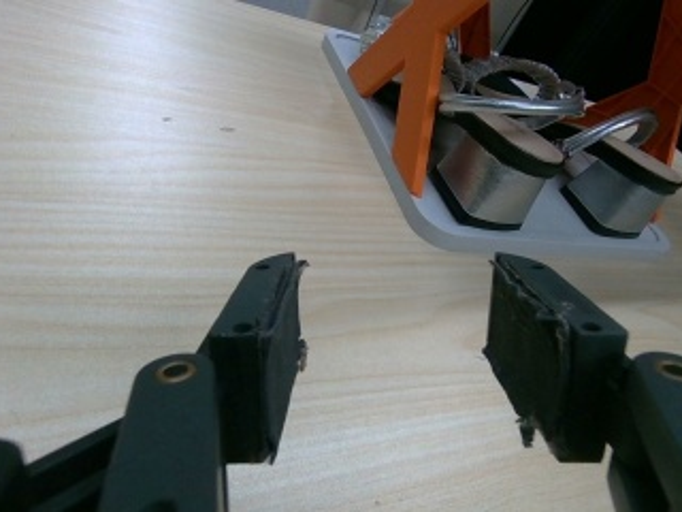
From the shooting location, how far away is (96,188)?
20.8 centimetres

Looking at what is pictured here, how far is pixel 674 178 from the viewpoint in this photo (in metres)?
0.302

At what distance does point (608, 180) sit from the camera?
0.314 m

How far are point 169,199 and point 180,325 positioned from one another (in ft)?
0.230

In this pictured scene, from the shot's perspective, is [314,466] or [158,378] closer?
[158,378]

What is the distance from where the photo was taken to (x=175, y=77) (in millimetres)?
290

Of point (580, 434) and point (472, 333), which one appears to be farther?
point (472, 333)

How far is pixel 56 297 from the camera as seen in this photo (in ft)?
0.551

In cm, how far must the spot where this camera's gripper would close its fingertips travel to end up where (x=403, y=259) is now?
13.7

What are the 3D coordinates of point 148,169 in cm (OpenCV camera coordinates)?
(-9.3, -4.2, 22.7)

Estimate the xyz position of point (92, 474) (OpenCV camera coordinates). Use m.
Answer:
(-0.034, 0.030, 0.064)

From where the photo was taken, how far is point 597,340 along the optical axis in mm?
69

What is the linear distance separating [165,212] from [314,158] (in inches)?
4.04

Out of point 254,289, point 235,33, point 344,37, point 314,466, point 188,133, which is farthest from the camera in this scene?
point 344,37

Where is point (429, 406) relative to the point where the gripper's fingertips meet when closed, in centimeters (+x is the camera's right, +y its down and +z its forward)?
(2.3, 5.5, 7.8)

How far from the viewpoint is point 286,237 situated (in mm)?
228

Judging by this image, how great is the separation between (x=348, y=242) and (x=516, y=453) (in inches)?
4.92

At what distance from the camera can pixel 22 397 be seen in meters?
0.143

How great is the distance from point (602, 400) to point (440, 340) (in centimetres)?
14.8

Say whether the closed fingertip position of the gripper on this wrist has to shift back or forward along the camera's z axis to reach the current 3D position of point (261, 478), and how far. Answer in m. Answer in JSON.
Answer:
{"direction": "forward", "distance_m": 0.036}

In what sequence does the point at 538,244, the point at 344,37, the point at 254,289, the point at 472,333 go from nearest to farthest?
the point at 254,289 → the point at 472,333 → the point at 538,244 → the point at 344,37

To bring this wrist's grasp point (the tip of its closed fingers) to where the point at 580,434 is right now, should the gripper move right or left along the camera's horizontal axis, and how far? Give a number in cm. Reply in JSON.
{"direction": "right", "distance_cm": 2.5}

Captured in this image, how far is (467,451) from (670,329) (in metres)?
0.207

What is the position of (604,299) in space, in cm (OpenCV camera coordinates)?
(17.1, 2.8, 29.3)

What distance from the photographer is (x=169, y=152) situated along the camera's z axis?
0.792 ft

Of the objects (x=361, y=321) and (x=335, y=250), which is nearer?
(x=361, y=321)

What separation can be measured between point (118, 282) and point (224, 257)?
0.145 feet
